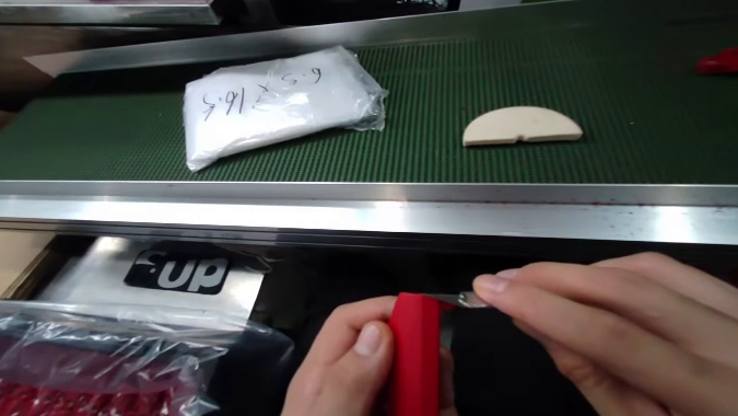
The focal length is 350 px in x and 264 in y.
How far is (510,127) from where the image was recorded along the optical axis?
1.035ft

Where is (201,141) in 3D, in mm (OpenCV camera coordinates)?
(-184, -97, 377)

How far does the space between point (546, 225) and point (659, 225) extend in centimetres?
7.8

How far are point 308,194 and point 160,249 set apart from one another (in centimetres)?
43.1

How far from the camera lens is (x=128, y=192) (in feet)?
1.14

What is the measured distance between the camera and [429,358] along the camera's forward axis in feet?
0.46

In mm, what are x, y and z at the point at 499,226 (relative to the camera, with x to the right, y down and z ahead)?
(105, 19, 281)

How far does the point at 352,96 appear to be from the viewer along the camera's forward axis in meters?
0.37

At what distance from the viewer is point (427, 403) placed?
5.39 inches

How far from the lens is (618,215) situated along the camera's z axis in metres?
0.27

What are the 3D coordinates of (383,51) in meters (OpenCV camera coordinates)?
(0.019, -0.270, 0.433)

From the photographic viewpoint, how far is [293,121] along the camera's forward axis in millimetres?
364

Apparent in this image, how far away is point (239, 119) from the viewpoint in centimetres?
37.5

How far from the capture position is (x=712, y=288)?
0.423 feet

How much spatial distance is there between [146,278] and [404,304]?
58.2 centimetres

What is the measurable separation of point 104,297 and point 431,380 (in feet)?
2.06
